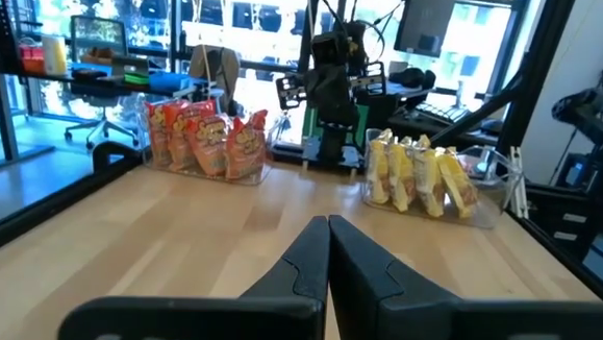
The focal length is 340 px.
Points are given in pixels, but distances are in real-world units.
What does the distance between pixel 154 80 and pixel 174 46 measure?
1.60 meters

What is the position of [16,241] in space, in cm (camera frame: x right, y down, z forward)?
(-32.9, 8.2, 37.7)

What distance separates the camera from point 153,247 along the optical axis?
0.41 m

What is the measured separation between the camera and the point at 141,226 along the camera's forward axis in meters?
0.45

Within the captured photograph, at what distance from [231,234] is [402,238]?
0.834 feet

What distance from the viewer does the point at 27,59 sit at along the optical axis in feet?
6.30

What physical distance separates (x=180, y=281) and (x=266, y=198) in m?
0.24

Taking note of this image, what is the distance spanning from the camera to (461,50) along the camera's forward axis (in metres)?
3.29

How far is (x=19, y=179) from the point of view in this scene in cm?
227.3

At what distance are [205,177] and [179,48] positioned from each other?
3.18 metres

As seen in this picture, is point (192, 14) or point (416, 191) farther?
point (192, 14)

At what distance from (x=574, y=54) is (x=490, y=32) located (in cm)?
70.3

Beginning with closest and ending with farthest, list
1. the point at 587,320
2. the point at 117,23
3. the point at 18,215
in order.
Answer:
1. the point at 587,320
2. the point at 18,215
3. the point at 117,23

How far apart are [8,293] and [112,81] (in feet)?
6.37

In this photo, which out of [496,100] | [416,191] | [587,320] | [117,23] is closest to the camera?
[587,320]

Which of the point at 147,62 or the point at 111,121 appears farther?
the point at 111,121

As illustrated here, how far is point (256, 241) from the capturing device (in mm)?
451

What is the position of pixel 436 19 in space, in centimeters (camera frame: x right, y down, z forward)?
(67.8, -75.4, 169.4)

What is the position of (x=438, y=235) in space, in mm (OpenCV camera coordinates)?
(217, 103, 536)

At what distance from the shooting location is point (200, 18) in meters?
3.28

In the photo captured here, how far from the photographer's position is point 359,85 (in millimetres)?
554

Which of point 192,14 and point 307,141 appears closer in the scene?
point 307,141

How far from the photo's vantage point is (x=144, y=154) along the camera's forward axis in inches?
24.99
